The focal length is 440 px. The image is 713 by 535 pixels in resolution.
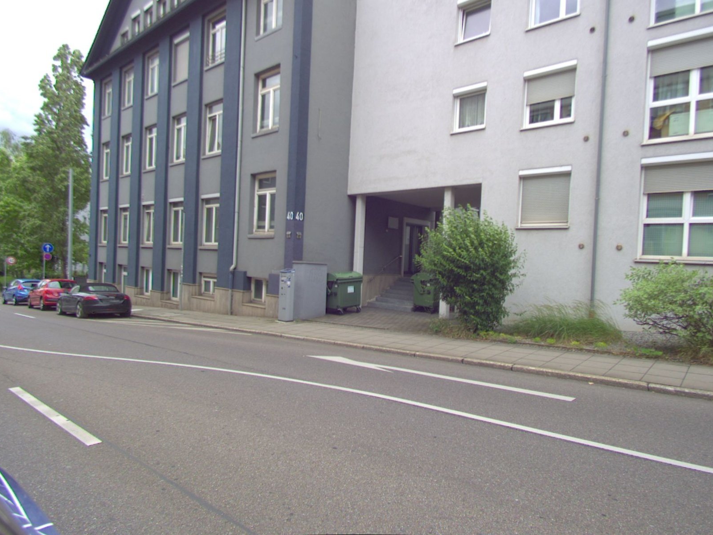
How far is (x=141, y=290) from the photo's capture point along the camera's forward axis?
76.9 ft

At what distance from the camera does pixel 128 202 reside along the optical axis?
24.2 m

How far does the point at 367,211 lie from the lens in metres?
18.0

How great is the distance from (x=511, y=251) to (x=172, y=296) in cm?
1671

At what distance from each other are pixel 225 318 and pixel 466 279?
9654 mm

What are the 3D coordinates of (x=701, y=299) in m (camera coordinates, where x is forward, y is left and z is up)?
(7.83, -6.10, -0.55)

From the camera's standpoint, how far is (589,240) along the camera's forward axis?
11315 millimetres

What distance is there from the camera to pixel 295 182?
14982mm

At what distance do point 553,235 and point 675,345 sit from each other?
13.1ft

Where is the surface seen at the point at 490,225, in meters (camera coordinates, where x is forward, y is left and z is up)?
(10.67, -3.22, 0.97)

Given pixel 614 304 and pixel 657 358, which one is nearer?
pixel 657 358

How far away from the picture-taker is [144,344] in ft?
33.6

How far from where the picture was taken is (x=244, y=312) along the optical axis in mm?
16686

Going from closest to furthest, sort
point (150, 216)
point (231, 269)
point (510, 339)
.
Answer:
point (510, 339), point (231, 269), point (150, 216)

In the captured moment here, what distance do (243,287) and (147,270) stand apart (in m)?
9.06

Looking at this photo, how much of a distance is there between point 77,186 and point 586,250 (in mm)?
38175

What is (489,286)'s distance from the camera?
34.3ft

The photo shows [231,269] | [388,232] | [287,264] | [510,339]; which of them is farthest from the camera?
[388,232]

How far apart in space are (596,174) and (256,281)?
1175cm

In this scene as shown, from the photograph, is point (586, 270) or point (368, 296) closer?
point (586, 270)

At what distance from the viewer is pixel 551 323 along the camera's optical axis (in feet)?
33.3

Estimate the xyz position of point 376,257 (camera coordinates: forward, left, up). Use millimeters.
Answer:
(18478, -845, 420)

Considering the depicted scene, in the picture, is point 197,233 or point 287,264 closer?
point 287,264
